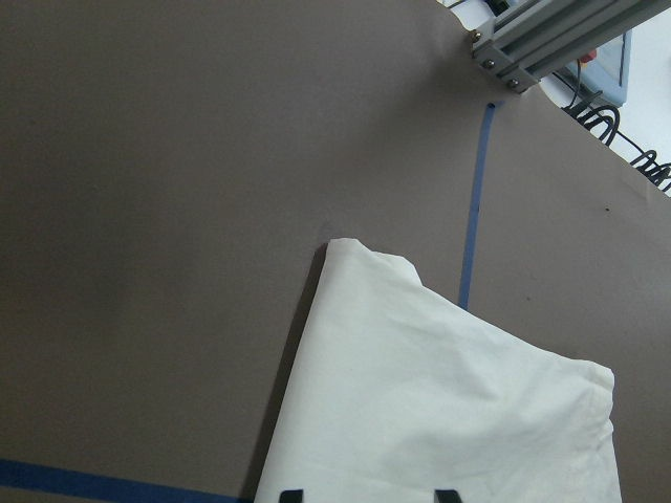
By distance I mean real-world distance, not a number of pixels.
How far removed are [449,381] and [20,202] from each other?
0.911ft

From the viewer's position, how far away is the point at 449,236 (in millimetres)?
372

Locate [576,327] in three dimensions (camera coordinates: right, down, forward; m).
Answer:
(0.215, 0.065, 0.436)

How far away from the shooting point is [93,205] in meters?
0.241

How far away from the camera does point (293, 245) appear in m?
0.297

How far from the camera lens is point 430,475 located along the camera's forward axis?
31.5 cm

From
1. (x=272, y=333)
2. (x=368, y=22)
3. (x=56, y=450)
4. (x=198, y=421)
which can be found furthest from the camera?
(x=368, y=22)

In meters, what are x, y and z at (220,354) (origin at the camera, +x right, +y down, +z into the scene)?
(-0.061, 0.053, 0.259)

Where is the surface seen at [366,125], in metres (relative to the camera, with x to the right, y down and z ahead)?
(0.022, -0.092, 0.349)

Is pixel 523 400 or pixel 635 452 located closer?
pixel 523 400

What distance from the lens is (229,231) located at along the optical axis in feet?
0.907

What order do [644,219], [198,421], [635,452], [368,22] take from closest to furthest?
[198,421], [368,22], [635,452], [644,219]

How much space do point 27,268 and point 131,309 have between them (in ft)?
0.159

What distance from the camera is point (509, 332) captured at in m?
0.386

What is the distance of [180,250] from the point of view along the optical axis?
0.259m

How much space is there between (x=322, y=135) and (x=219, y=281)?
4.86 inches

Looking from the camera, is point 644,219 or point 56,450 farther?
point 644,219

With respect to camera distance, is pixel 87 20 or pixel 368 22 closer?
pixel 87 20

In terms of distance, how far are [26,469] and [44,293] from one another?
7.5 centimetres

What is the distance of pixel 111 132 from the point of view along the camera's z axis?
252mm

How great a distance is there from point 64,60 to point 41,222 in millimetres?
86

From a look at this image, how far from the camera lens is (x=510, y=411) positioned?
368mm

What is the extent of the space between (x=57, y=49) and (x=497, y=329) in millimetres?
339
